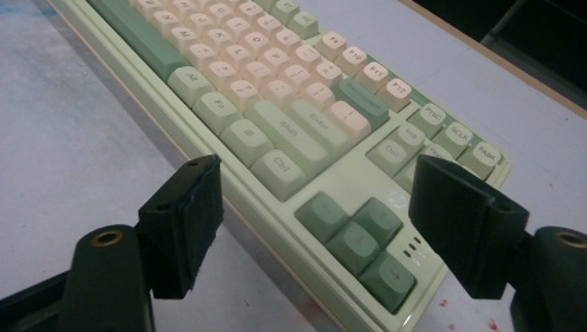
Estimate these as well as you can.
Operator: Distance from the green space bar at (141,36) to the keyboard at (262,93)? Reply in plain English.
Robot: Straight line: 77 millimeters.
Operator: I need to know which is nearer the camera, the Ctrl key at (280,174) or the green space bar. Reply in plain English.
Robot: The Ctrl key is nearer the lens.
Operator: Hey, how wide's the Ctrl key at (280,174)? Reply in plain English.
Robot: It measures about 21 millimeters.
